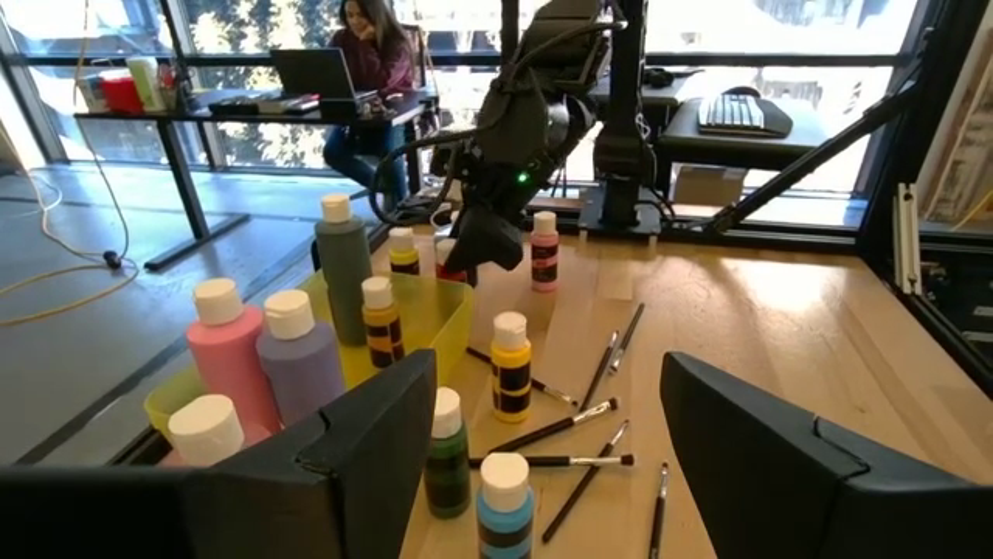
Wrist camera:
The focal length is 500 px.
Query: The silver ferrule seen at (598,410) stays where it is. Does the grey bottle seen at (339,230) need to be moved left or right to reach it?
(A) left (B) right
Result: B
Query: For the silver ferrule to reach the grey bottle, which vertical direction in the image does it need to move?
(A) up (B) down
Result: A
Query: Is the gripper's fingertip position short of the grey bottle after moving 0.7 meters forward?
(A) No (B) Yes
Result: A
